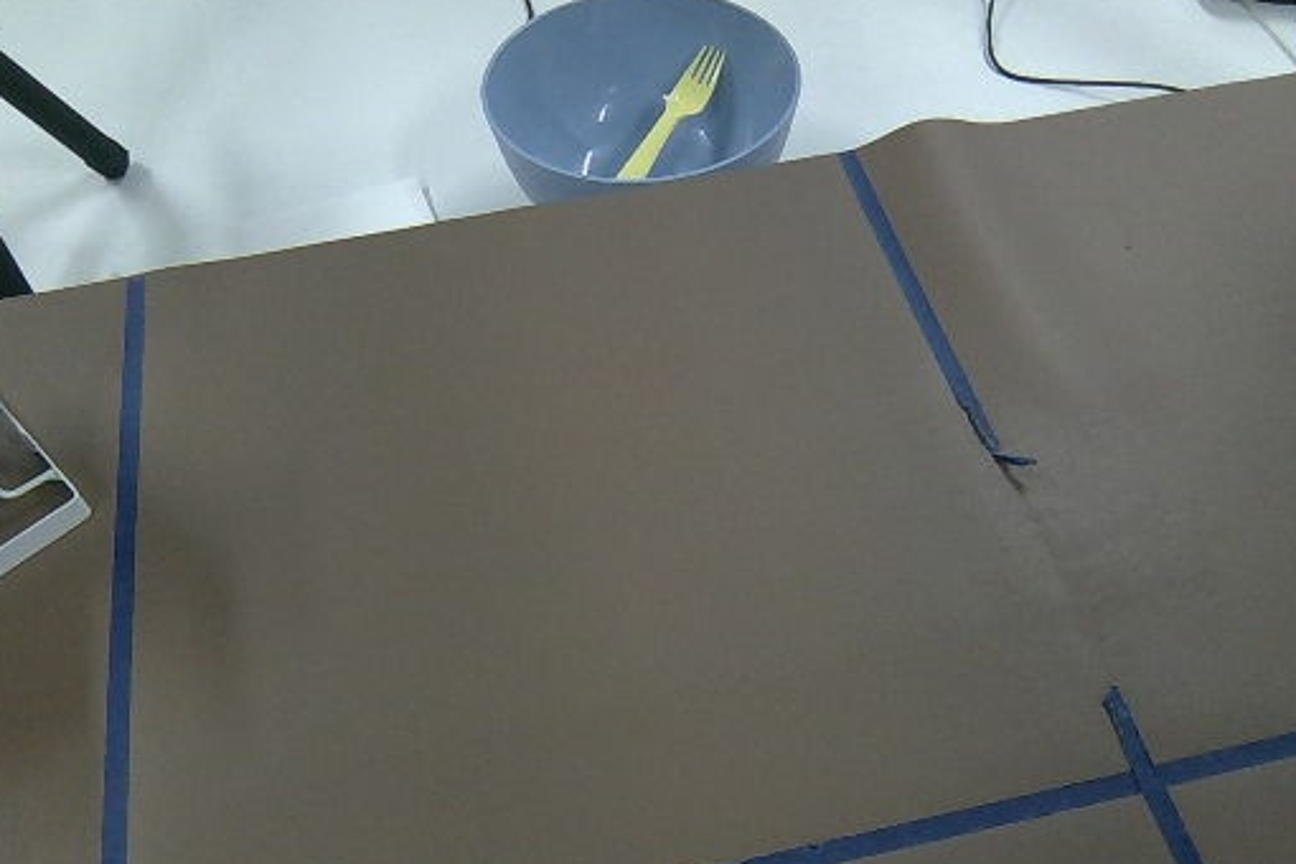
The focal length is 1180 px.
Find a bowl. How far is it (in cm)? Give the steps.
Position in the image: (575, 90)
Edge pixels: (487, 116), (794, 57)
Apparent size = sqrt((794 - 487)**2 + (116 - 57)**2) = 313 px
Real size ~ 19.6 cm
Distance = focal length * real size / apparent size = 1180 * 19.6 / 313 = 73.9 cm
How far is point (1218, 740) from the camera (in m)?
0.472
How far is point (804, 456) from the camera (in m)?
0.557
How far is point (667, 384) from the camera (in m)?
0.584
